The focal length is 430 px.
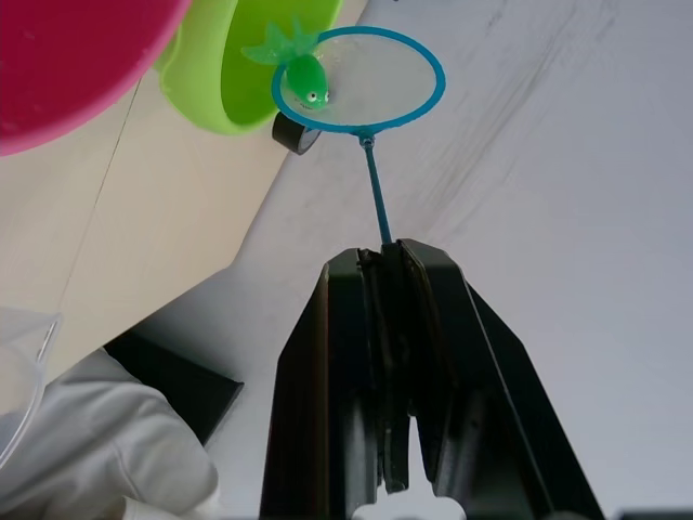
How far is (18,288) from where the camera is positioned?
0.27 meters

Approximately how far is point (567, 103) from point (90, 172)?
0.60m

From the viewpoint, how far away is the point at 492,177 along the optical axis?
648 millimetres

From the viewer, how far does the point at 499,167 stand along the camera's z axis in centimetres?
64.1

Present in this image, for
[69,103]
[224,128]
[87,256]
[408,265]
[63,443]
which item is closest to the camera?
[408,265]

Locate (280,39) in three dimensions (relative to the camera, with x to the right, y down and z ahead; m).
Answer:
(-0.030, -0.099, 0.191)

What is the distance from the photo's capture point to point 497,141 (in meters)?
0.63

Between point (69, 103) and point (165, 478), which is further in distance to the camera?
point (165, 478)

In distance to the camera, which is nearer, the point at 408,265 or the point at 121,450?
the point at 408,265

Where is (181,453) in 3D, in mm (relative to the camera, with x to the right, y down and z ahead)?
(-254, 302, 645)

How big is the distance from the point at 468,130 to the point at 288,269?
38.0cm

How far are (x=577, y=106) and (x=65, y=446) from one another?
86.0 centimetres

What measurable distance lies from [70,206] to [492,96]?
559mm

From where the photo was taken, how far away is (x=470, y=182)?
657mm

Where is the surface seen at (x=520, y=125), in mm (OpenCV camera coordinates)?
(254, -193, 617)

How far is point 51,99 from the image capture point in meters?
0.12

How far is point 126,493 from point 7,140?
632 millimetres

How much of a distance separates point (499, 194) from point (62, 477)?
73.7 centimetres

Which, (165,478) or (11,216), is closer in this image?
(11,216)

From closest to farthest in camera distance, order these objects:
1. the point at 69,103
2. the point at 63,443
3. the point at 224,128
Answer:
1. the point at 69,103
2. the point at 224,128
3. the point at 63,443

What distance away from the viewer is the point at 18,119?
0.374 feet

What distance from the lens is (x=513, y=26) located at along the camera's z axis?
58.1 centimetres

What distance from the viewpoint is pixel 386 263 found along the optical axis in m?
0.08
